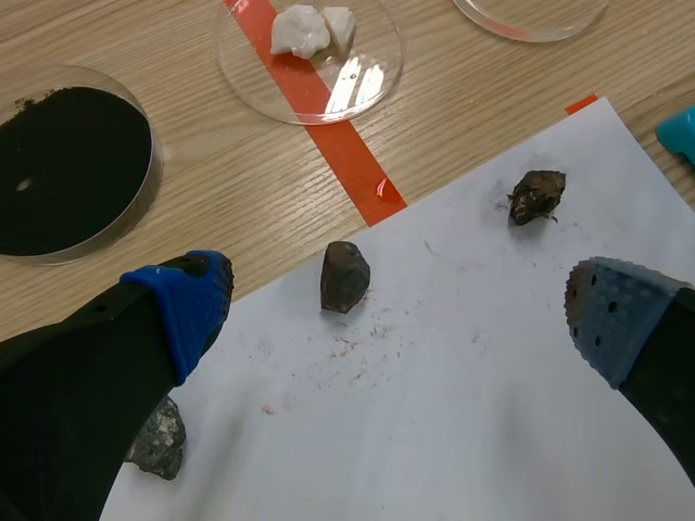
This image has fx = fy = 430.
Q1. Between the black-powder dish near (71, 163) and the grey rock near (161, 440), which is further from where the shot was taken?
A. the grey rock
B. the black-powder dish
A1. B. the black-powder dish

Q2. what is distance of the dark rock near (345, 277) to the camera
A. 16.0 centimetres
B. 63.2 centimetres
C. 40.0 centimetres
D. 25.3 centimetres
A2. A. 16.0 centimetres

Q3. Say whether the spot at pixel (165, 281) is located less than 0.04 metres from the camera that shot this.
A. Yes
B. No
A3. B. No

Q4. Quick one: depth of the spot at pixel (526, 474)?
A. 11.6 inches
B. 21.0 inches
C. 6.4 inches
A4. C. 6.4 inches

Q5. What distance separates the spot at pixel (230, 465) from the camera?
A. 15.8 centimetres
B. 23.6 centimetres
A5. A. 15.8 centimetres

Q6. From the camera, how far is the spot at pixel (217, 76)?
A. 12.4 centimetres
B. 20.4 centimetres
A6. B. 20.4 centimetres

